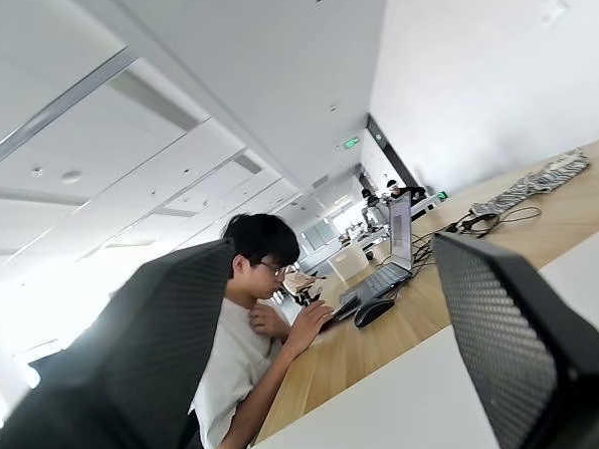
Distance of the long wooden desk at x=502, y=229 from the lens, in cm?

71.3

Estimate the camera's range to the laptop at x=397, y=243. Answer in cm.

98.5

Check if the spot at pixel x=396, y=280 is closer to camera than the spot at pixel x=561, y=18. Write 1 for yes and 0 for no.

1

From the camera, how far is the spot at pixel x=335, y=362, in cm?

62.1

